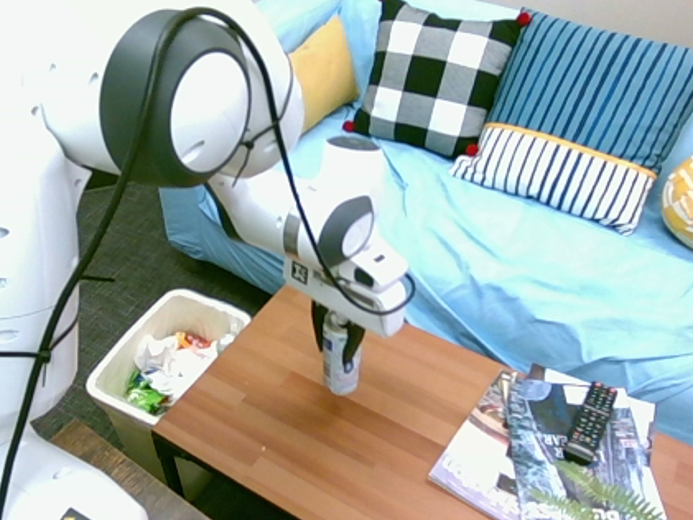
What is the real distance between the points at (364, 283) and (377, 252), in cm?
4.8
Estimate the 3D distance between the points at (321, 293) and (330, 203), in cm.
22.7
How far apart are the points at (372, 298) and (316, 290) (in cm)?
10.3
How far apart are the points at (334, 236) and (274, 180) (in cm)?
10.7
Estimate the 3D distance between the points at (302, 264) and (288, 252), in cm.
17.7
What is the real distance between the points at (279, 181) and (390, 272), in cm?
19.1
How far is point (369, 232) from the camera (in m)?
0.80
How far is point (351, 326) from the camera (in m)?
0.94
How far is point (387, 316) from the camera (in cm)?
86.5
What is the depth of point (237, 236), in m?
0.81
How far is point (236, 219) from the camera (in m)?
0.79
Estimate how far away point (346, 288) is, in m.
0.91
